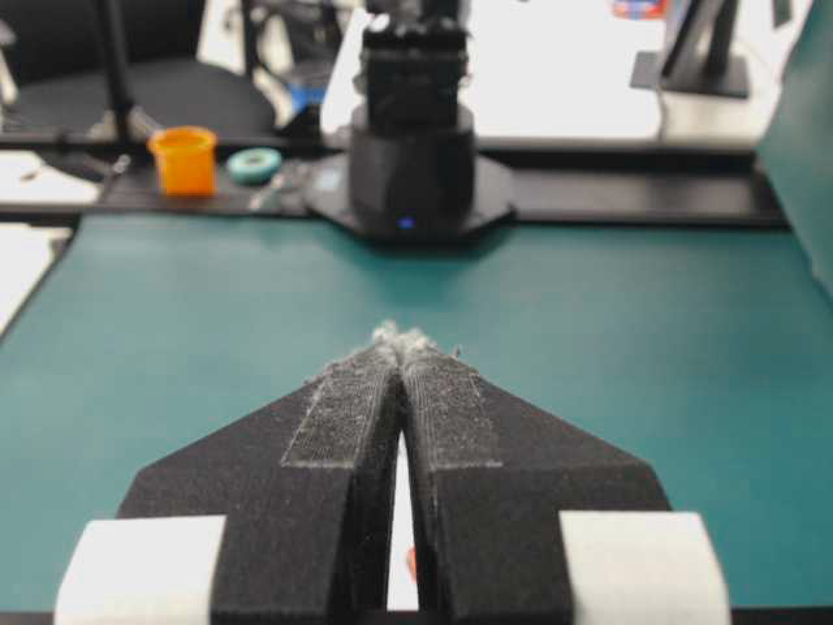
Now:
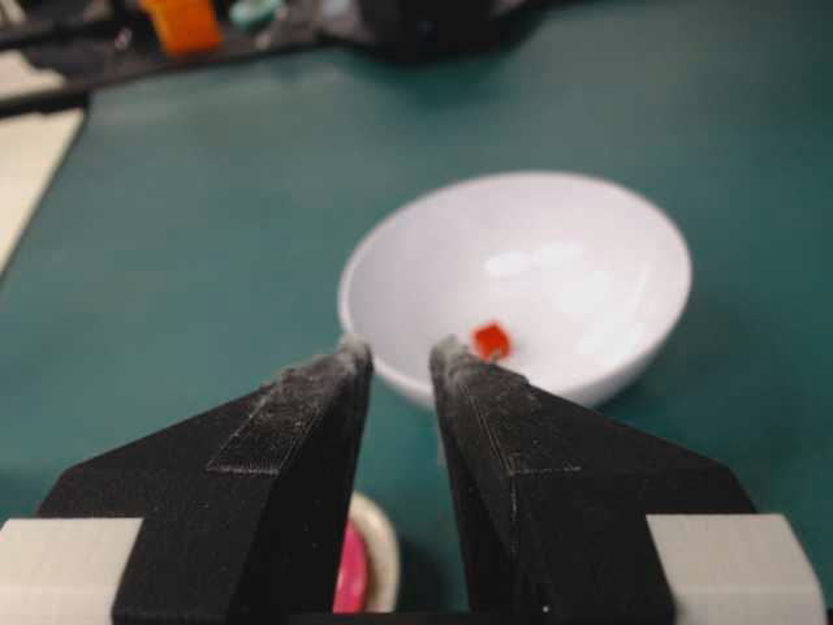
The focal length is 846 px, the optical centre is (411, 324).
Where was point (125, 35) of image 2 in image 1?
[124, 162]
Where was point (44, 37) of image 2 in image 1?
[45, 144]
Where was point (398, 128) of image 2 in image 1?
[367, 316]
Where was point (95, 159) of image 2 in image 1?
[76, 287]
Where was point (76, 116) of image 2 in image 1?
[62, 235]
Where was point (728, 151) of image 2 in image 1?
[657, 402]
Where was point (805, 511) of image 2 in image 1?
out of view
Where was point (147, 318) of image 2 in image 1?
[102, 466]
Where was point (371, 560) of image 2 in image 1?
out of view
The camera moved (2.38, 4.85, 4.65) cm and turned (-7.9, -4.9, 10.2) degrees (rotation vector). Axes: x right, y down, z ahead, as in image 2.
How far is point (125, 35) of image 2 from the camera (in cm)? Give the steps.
In image 1: (124, 162)
Lens distortion: small
With the camera's turn undone = (124, 162) rotated by (7.9, 4.9, -10.2) degrees = (160, 92)
Disparity in y = 92 - 35 = 57 px
Pixels from centre = 92 - 324 = -232 px
Depth = (focal length * move down - pixels from centre * move ahead) / disparity = (846 * 4.85 - (-232) * 4.65) / 57 = (4103.1 - (-1078.8)) / 57 = 5181.9 / 57 = 90.9 cm
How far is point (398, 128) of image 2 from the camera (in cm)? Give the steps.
In image 1: (367, 316)
Lens distortion: small
With the camera's turn undone = (367, 316) rotated by (7.9, 4.9, -10.2) degrees = (428, 201)
Disparity in y = 201 - 128 = 73 px
Pixels from centre = 201 - 324 = -123 px
Depth = (focal length * move down - pixels from centre * move ahead) / disparity = (846 * 4.85 - (-123) * 4.65) / 73 = (4103.1 - (-571.95)) / 73 = 4675.05 / 73 = 64.0 cm
